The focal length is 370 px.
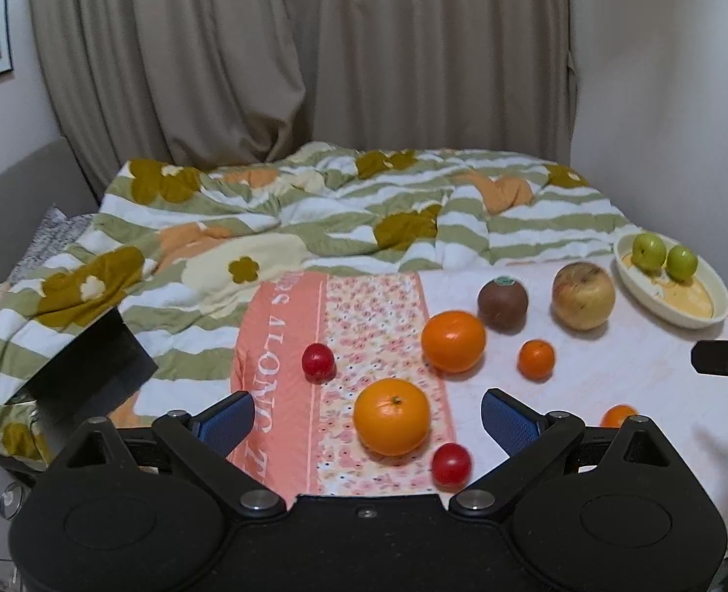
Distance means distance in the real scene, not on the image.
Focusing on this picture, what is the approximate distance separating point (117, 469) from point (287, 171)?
1.197 m

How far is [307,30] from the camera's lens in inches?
42.64

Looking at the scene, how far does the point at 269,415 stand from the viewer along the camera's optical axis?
0.298 meters

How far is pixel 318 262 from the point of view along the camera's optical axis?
792mm

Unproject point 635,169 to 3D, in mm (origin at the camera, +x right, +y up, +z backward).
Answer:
(920, 444, -944)

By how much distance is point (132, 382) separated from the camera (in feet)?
1.894

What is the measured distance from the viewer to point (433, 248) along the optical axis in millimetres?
734

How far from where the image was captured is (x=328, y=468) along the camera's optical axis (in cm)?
25.9

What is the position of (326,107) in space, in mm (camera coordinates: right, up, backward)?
(-147, 739, -1304)

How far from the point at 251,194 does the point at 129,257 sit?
0.395m

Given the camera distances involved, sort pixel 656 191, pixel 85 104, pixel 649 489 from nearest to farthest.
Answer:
pixel 649 489
pixel 656 191
pixel 85 104

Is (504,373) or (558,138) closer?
(504,373)

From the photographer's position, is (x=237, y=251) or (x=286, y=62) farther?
(x=286, y=62)

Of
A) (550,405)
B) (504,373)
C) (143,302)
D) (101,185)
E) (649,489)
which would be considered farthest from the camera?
(101,185)

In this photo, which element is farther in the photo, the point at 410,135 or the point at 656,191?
the point at 410,135

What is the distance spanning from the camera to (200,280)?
730mm

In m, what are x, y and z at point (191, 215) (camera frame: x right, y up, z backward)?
(-0.474, 0.225, -0.918)

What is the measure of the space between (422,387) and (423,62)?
1350mm

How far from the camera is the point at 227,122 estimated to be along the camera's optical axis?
1215 millimetres

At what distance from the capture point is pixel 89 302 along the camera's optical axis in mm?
710

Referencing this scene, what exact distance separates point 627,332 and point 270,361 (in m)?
0.386

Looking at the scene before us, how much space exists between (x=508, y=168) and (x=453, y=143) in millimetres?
367

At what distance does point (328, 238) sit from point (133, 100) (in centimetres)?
107.4
